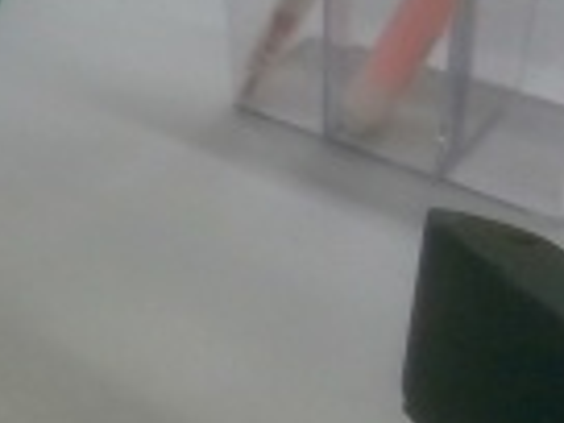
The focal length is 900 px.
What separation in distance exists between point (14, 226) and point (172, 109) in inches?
3.22

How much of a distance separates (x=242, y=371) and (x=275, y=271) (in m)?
0.040

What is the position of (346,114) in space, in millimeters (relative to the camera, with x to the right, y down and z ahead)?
(20, -33, 318)

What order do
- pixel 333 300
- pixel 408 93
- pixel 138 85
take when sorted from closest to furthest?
pixel 333 300 → pixel 408 93 → pixel 138 85

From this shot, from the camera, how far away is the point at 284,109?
1.098 ft

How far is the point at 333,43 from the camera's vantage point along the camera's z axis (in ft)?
0.991

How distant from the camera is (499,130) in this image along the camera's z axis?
0.948 ft

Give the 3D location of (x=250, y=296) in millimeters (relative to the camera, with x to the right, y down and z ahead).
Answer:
(-10, 26, 279)

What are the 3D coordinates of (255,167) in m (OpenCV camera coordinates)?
(-0.010, -0.015, 0.324)

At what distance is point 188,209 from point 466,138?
0.089 meters

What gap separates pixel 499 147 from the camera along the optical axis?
29.3 centimetres

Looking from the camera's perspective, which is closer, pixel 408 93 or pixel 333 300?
pixel 333 300

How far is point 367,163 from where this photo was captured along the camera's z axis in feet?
1.064

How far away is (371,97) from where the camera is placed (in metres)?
0.307

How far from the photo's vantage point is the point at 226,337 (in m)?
0.267

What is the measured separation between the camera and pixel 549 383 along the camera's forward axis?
8.7 centimetres

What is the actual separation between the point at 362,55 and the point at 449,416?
0.689 ft

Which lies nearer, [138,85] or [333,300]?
[333,300]

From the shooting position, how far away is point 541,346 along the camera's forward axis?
88 mm

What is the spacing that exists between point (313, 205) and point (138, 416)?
3.87 inches

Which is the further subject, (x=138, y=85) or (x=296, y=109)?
(x=138, y=85)

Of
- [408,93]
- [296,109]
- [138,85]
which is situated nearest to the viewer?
[408,93]

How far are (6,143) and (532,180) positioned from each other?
0.182 metres
